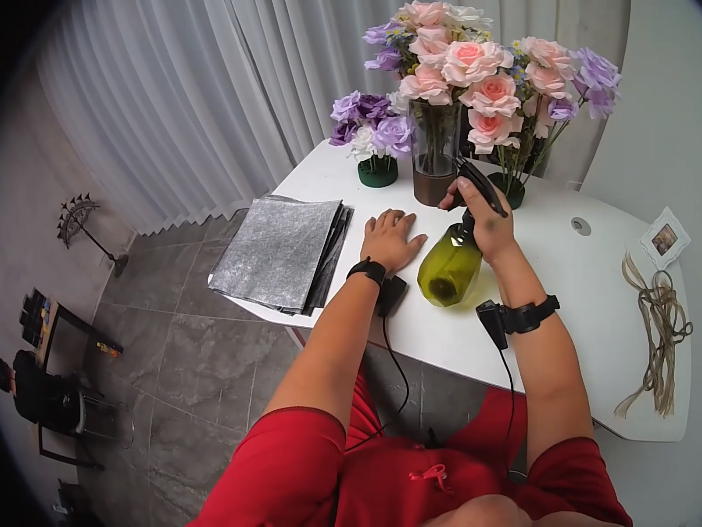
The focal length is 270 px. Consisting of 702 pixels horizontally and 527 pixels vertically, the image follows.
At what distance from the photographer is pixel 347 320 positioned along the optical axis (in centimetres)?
33.8

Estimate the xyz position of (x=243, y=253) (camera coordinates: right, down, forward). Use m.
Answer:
(-0.252, -0.024, 0.596)

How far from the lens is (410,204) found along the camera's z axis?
0.587 m

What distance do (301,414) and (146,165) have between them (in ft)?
6.841

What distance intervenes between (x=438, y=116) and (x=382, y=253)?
0.267 meters

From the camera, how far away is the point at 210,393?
1.208 meters

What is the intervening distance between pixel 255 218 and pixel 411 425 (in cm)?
93.6

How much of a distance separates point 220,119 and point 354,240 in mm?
1224

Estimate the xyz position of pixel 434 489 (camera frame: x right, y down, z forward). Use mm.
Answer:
(87, 261, 219)

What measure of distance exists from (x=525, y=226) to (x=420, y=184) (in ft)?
0.809

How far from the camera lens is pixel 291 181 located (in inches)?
29.55

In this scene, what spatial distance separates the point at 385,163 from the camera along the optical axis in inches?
24.14

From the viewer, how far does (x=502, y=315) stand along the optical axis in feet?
1.029

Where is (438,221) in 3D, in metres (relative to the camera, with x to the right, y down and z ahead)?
(0.187, -0.090, 0.554)

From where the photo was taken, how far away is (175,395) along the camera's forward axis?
1245mm

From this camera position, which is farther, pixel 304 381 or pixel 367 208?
pixel 367 208

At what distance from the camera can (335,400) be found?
0.261 meters

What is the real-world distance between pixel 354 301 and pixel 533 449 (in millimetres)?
322

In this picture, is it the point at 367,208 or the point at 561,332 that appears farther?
the point at 367,208

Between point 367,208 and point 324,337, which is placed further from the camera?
point 367,208

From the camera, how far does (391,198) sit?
0.612 meters
